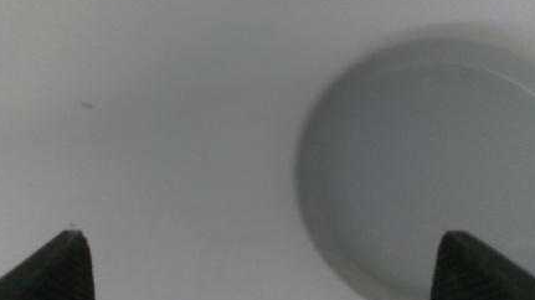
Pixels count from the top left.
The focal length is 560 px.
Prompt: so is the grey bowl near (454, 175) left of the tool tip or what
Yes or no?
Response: No.

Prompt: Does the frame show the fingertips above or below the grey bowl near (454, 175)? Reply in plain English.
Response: The fingertips appear below the grey bowl near (454, 175) in the frame.

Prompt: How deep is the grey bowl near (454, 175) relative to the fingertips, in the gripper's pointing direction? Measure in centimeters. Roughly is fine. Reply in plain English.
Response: Still 23 cm.

